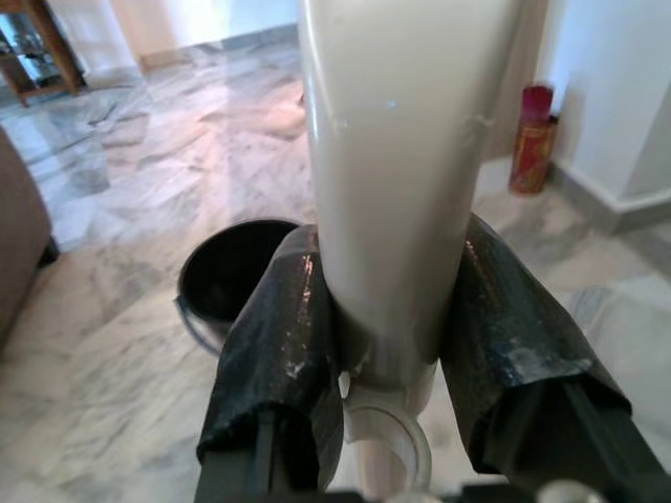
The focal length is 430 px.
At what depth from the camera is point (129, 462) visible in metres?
0.84

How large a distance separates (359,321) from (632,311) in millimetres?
1061

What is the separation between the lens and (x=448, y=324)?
68mm

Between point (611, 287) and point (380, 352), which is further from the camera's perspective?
point (611, 287)

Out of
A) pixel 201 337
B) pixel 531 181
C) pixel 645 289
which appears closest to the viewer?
pixel 201 337

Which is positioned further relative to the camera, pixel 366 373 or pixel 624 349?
pixel 624 349

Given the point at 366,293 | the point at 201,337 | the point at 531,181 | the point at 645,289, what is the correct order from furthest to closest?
the point at 531,181 → the point at 645,289 → the point at 201,337 → the point at 366,293

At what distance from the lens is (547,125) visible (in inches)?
43.15

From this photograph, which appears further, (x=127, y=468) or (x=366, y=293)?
(x=127, y=468)

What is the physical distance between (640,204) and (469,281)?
1187 millimetres

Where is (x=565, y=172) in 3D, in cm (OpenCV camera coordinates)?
(62.9, -21.1, 117.5)

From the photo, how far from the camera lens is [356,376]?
7.3cm

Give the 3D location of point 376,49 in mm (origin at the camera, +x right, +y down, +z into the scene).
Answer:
(6, -31, 65)

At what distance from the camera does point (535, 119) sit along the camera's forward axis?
109.5 cm

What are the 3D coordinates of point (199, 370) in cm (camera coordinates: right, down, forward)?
(-31.1, 27.4, 95.5)

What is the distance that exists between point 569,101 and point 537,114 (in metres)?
0.10

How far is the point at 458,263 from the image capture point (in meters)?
0.06

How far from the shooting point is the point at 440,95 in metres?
0.07

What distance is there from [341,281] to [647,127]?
3.587 feet

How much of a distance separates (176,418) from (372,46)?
96.7cm

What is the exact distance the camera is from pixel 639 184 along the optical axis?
989 millimetres

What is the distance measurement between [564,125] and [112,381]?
1305 mm

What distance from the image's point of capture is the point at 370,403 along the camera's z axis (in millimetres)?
71
